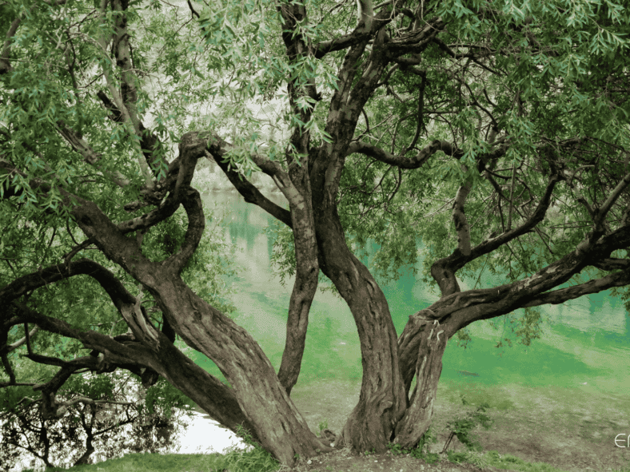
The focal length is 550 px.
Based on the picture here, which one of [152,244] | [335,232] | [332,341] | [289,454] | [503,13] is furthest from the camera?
[332,341]

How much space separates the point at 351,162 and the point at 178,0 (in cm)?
430

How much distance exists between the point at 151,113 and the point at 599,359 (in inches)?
760

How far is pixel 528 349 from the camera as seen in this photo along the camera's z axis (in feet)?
68.7

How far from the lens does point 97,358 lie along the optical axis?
812cm

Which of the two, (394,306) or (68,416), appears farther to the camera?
(394,306)

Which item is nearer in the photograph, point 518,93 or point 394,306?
point 518,93

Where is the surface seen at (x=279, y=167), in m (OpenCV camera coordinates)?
(-0.40, -0.78, 6.26)

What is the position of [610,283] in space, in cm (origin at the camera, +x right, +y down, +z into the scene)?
(382, 62, 709)

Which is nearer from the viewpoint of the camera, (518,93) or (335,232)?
(518,93)

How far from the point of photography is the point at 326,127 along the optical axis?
7268 mm

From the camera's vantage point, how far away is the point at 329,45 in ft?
21.2

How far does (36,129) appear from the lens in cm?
480

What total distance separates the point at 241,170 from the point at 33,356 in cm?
482

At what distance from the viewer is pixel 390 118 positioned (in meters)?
9.75

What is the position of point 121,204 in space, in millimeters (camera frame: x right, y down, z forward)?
(-2406, -397, 6861)

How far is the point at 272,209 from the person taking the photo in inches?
294

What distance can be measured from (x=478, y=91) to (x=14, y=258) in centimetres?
740

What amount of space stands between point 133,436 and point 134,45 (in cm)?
894

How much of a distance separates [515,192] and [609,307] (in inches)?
778

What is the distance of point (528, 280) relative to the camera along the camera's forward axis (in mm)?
7459

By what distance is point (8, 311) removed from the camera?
22.5 feet

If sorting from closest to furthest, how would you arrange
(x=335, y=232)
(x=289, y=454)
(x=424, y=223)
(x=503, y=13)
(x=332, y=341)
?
1. (x=503, y=13)
2. (x=289, y=454)
3. (x=335, y=232)
4. (x=424, y=223)
5. (x=332, y=341)
